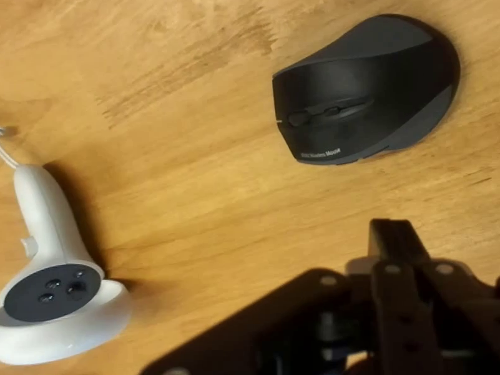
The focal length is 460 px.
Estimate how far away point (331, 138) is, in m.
0.247
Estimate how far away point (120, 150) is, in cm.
32.2
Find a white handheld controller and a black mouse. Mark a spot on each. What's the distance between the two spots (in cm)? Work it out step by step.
White handheld controller: pixel (54, 252), depth ≈ 32.6 cm
Black mouse: pixel (378, 90), depth ≈ 23.0 cm
Difference in the image plane ≈ 23.4 cm
Depth difference = 32.6 - 23.0 = 9.6 cm
Straight-line distance = √(difference in the image plane² + depth difference²) = √(23.4² + 9.6²) = 25.3 cm
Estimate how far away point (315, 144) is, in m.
0.254
